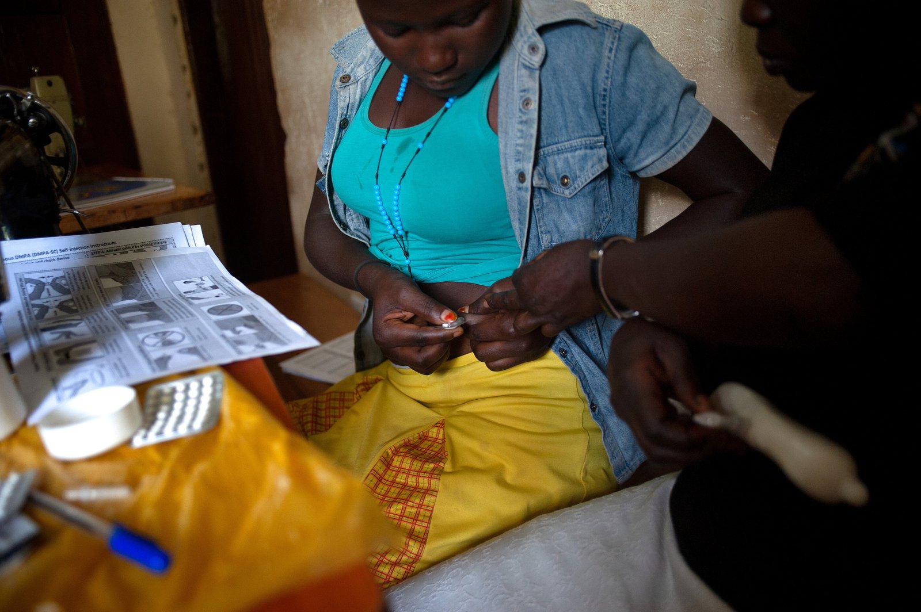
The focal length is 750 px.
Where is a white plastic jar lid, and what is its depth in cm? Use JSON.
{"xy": [90, 423], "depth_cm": 53.3}
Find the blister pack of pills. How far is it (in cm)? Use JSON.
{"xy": [181, 409], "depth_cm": 57.9}
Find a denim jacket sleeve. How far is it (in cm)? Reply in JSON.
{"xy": [651, 107], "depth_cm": 87.3}
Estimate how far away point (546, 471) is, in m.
0.864
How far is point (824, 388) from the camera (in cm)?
61.5
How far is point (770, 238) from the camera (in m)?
0.568
